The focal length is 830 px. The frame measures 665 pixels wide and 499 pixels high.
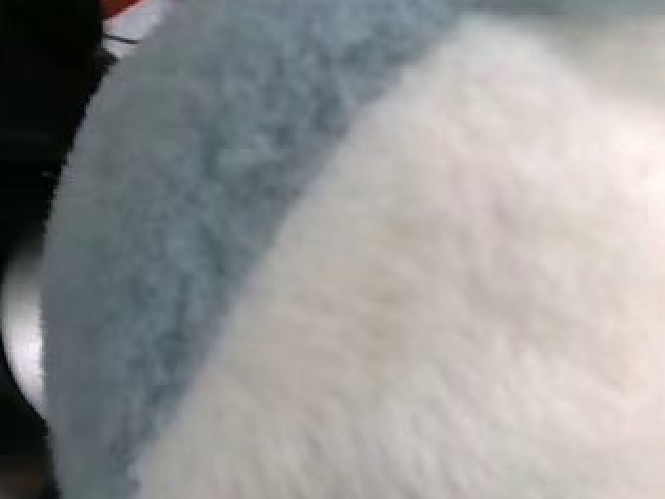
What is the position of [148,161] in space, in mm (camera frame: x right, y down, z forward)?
(-13, -6, 59)

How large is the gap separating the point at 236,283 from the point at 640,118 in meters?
0.028

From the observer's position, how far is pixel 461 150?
0.178 feet

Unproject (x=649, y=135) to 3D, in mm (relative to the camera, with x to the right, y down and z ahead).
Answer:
(20, -7, 57)

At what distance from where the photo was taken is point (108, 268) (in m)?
0.059

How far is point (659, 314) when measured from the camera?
57 mm

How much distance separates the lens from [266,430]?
2.13 inches

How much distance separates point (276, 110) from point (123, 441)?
0.084 feet

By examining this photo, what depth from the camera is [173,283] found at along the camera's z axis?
5.7cm

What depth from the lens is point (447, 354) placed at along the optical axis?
54 mm

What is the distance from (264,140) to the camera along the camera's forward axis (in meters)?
0.056

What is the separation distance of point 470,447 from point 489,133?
0.020 metres

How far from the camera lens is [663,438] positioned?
0.191ft

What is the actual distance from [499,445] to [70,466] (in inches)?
1.22

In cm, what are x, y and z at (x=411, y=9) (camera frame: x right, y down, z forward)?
(0.5, -1.6, 5.6)

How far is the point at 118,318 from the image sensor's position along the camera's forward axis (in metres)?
0.059

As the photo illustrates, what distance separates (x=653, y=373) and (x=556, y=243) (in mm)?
11
